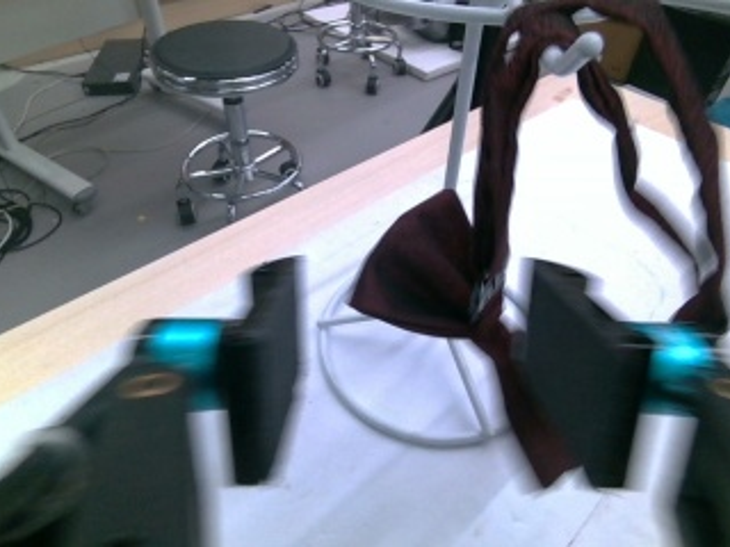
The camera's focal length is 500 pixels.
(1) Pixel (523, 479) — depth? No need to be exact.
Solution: Approximately 24 centimeters.
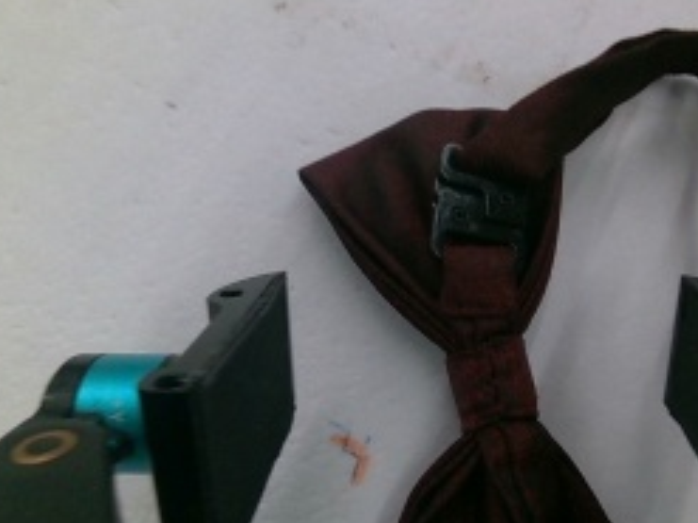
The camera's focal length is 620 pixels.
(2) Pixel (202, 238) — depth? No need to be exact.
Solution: Approximately 15 centimeters.
